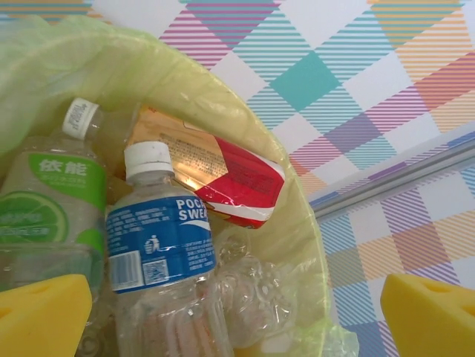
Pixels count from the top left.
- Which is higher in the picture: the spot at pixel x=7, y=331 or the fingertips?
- The fingertips
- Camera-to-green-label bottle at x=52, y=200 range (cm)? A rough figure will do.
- ~16 centimetres
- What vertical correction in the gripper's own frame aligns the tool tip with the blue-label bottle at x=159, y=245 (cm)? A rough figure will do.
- Down 3 centimetres
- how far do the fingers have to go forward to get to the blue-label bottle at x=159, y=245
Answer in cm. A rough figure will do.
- ~6 centimetres
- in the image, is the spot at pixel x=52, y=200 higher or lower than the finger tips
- Higher
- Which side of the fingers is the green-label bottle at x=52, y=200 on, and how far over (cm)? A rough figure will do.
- Left 10 centimetres
